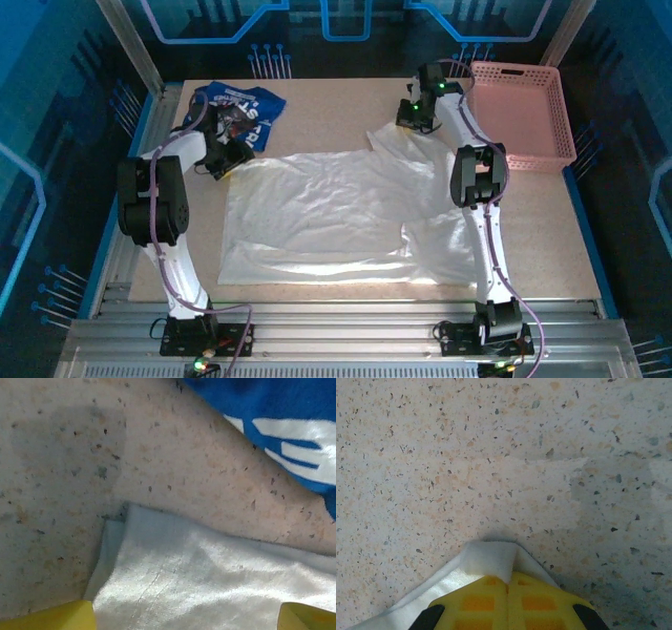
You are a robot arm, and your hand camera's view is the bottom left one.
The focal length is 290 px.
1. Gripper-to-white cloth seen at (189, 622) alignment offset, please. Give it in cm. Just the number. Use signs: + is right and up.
+0.2, -2.2
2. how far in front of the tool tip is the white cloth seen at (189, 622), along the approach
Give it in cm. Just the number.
1.8
